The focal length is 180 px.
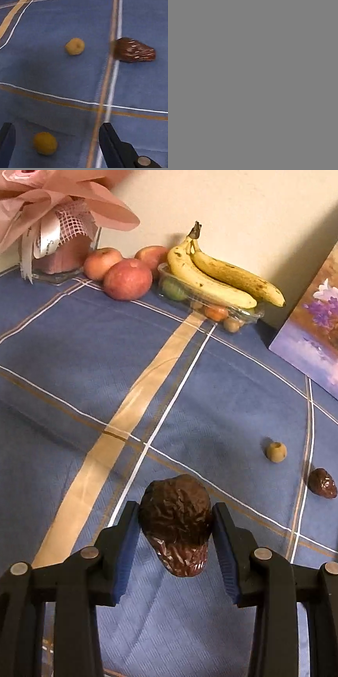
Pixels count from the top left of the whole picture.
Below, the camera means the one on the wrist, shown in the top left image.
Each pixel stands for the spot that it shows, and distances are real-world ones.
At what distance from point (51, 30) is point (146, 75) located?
0.176 meters

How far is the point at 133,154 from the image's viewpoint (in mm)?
83

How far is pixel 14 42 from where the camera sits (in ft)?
0.988

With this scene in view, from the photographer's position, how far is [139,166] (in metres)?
0.075

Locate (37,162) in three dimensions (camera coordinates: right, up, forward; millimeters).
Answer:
(-49, -89, 185)

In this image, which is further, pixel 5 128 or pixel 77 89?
pixel 77 89

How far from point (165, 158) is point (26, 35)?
0.287 m

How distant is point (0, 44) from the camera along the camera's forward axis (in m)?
0.308

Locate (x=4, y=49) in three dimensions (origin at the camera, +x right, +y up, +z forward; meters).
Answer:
(-0.142, 0.062, 0.298)

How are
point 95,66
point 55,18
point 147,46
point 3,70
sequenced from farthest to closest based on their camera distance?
point 55,18 → point 3,70 → point 95,66 → point 147,46

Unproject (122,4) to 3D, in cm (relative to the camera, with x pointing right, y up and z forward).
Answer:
(7.3, 14.0, 29.7)

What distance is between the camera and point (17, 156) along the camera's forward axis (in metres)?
0.192

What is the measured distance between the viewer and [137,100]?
0.204 m

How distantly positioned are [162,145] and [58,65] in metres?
0.171

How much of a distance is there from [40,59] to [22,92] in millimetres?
59

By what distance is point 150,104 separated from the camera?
0.199m

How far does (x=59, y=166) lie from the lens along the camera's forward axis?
0.179m

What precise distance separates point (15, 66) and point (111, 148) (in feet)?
0.743

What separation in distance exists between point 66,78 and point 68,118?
0.057 m

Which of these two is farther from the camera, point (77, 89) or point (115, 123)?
point (77, 89)

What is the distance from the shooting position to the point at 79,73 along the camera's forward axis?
0.240 m

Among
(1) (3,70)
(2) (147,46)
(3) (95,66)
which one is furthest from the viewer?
(1) (3,70)

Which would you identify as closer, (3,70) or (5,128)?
(5,128)
